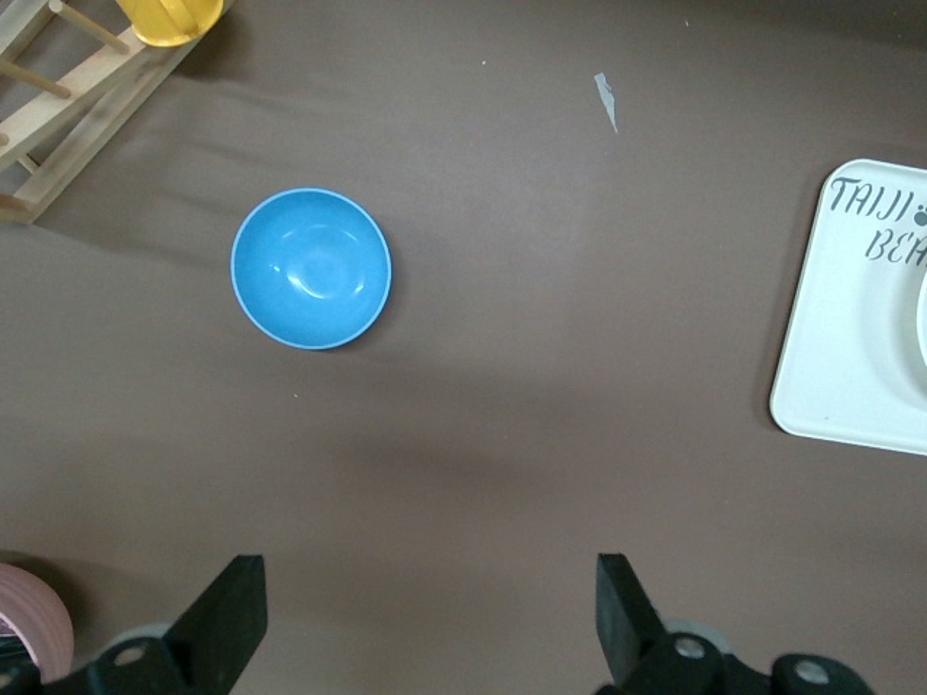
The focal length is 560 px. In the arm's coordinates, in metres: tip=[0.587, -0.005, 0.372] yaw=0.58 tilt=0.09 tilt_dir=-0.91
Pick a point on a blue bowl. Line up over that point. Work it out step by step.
Blue bowl: at (310, 254)
Spot straight below the gripper: (454, 348)
Offset right in the picture: about -0.128 m
Offset up in the picture: about 0.092 m
Picture right, in the arm's axes = (cos(yaw), sin(yaw)) = (cos(0.58), sin(0.58)) = (0.836, 0.548)
Picture up, in the arm's axes = (-sin(yaw), cos(yaw)) = (-0.548, 0.836)
Move = offset right * picture right + offset up * picture up = -0.128 * (0.836, 0.548) + 0.092 * (-0.548, 0.836) = (-0.157, 0.007) m
New position = tip + move = (0.587, -0.005) + (-0.157, 0.007) = (0.430, 0.002) m
Distance to move = sqrt((-0.157)^2 + 0.007^2) = 0.157 m
Lined up before the move (within 0.02 m)? 0.157 >= 0.02, so no
